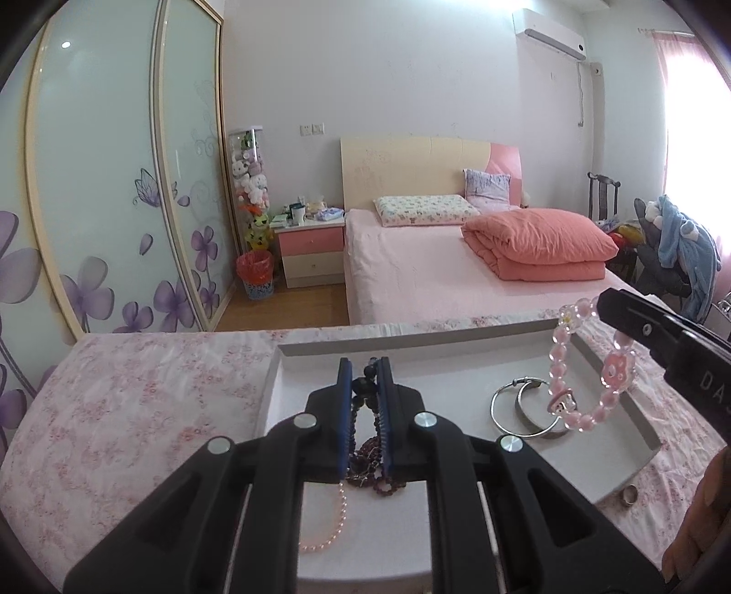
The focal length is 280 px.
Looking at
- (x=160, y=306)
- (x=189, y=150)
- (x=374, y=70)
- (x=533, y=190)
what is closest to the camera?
(x=160, y=306)

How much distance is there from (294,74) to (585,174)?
2.877 m

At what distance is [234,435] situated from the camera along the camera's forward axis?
0.205 meters

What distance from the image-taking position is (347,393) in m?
0.092

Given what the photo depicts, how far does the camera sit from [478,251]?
1279mm

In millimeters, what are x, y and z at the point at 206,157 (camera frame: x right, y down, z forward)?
(-1039, -925, 1463)

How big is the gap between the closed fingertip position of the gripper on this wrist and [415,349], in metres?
0.153

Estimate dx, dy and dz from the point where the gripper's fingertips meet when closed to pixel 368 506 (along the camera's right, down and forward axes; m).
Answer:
(0.003, 0.108, 0.024)

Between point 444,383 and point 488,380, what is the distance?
0.150 ft

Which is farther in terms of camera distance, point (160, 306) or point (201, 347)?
point (160, 306)

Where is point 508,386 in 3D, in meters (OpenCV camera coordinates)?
(0.139, 0.085, 0.236)

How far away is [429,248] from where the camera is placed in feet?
4.441

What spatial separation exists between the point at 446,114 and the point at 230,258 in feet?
6.497

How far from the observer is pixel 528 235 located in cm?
97.6

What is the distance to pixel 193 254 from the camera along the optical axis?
1.380 meters

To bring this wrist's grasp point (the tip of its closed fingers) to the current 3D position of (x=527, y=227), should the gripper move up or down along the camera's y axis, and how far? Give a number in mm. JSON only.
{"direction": "up", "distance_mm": 332}

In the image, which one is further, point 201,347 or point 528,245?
point 528,245

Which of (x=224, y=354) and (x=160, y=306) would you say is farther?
(x=160, y=306)

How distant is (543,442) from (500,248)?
3.486 ft

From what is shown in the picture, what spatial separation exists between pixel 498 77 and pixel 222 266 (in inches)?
104.09

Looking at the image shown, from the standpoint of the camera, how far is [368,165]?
1.854 m

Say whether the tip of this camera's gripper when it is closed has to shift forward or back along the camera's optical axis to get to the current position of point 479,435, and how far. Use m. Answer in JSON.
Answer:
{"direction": "forward", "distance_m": 0.067}

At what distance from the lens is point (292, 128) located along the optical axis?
172.4cm

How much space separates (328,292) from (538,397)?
171.9 cm

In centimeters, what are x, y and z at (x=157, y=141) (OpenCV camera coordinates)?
(-99.0, -75.2, 91.2)

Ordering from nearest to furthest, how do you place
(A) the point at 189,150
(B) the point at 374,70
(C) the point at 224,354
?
(C) the point at 224,354 < (A) the point at 189,150 < (B) the point at 374,70

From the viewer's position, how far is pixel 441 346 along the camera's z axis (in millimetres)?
275
